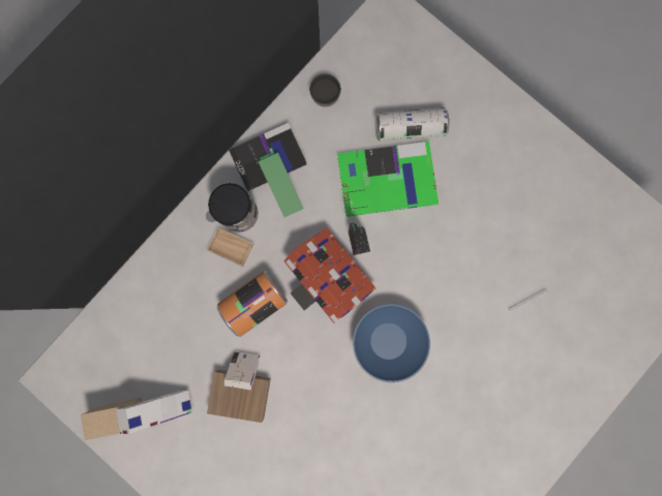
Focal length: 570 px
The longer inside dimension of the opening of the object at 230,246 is 68 millimetres.
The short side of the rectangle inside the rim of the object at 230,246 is 42 millimetres.
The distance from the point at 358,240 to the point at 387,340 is 214 millimetres.
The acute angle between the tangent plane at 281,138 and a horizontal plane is 0°.
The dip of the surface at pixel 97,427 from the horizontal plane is 0°.
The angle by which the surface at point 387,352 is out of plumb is 89°.
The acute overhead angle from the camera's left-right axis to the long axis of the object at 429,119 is 4°.
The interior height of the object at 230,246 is 8 millimetres.
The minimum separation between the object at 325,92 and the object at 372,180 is 95 millimetres.
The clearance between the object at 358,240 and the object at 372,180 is 26 millimetres.
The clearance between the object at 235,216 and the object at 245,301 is 86 millimetres.
